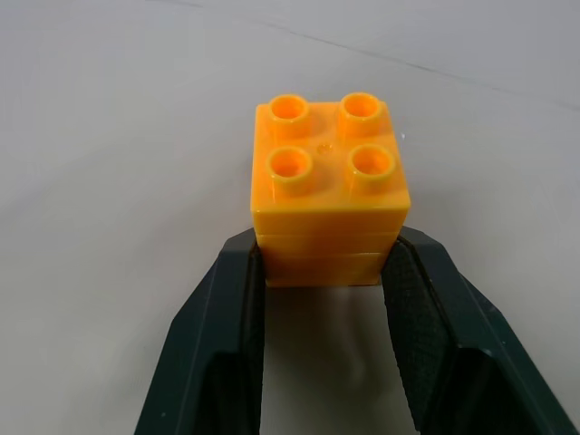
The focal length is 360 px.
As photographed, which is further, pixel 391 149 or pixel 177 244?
pixel 177 244

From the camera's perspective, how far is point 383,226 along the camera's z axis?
0.243ft

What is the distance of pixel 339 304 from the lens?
0.093m

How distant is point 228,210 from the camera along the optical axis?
0.369ft

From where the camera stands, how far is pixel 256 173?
7.6cm

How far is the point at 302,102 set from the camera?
0.082m

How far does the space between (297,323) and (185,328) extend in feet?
0.117

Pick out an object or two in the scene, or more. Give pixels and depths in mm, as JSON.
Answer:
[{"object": "orange cube", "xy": [328, 189], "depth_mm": 72}]

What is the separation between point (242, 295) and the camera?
0.219ft

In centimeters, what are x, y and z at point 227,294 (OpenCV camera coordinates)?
(-1.2, 1.5, 6.7)

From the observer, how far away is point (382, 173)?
0.227 ft

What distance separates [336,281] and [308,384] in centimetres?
2.6

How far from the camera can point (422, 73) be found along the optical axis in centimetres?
16.5

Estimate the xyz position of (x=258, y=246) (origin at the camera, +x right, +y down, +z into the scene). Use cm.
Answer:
(-0.7, 0.7, 8.2)

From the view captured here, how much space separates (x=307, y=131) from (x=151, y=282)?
2.36 inches

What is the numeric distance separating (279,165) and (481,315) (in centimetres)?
4.6

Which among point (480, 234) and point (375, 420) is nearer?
point (375, 420)
